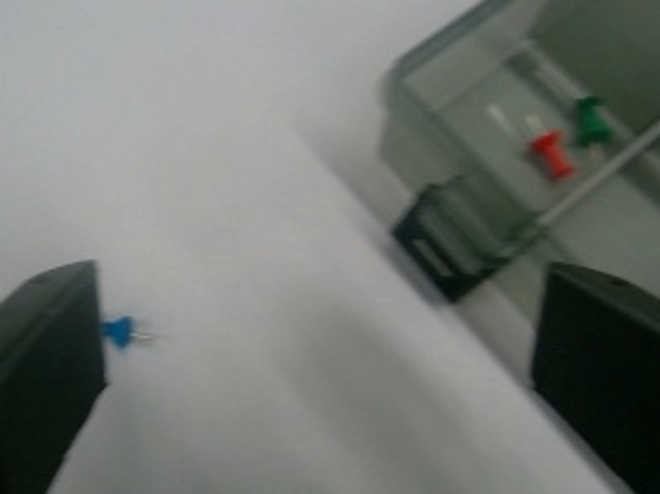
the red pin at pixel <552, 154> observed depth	0.167 metres.
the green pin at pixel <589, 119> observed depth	0.169 metres.
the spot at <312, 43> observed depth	0.179 metres.
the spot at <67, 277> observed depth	0.078 metres.
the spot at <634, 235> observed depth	0.163 metres.
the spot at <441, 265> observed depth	0.146 metres.
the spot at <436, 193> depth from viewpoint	0.131 metres.
